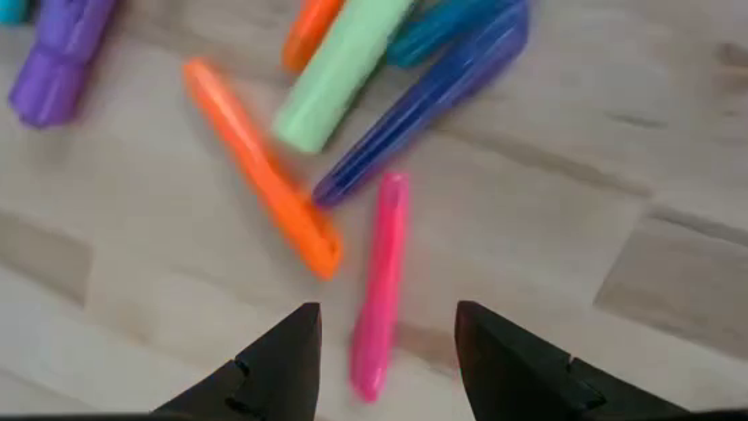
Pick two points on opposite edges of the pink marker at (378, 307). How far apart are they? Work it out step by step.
Real size ~ 8.7 cm
Endpoints: (362, 399), (402, 174)
Size in the image = sqrt((402 - 362)**2 + (399 - 174)**2) = 229 px
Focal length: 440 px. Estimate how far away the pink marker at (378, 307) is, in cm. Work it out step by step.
Depth = focal length * real size / size in the image = 440 * 8.7 / 229 = 16.7 cm
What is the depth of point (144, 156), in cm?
16.5
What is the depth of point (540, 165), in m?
0.142
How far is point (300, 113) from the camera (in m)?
0.135
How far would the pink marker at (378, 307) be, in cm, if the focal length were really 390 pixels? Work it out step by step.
Depth = focal length * real size / size in the image = 390 * 8.7 / 229 = 14.8 cm
